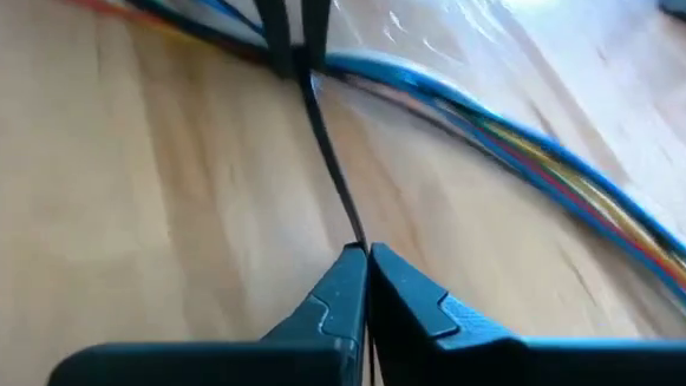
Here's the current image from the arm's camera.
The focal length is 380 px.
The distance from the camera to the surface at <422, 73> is 5.8 inches.
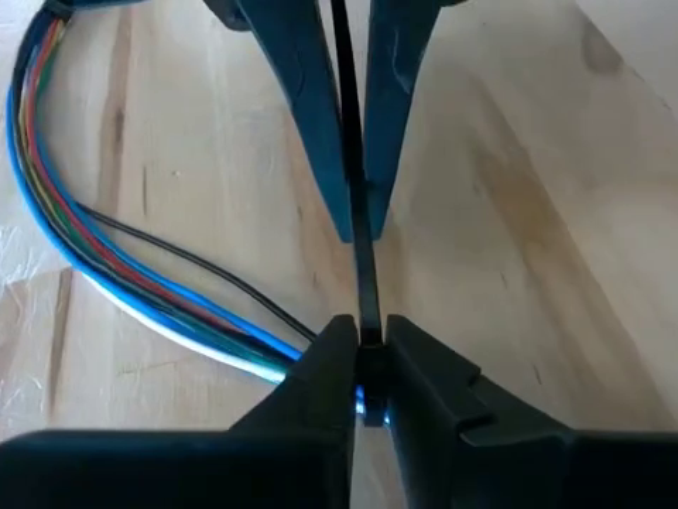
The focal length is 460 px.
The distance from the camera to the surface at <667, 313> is 4.5 inches.
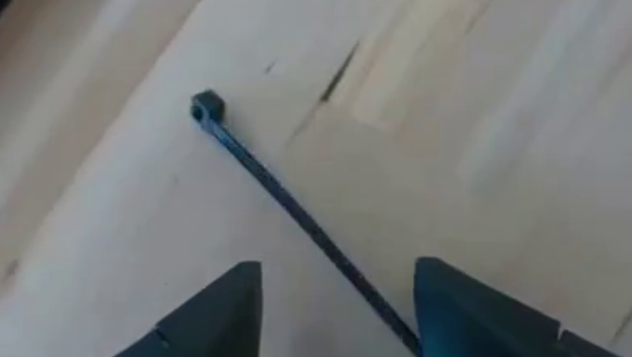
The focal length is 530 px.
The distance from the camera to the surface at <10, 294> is 5.2 inches.
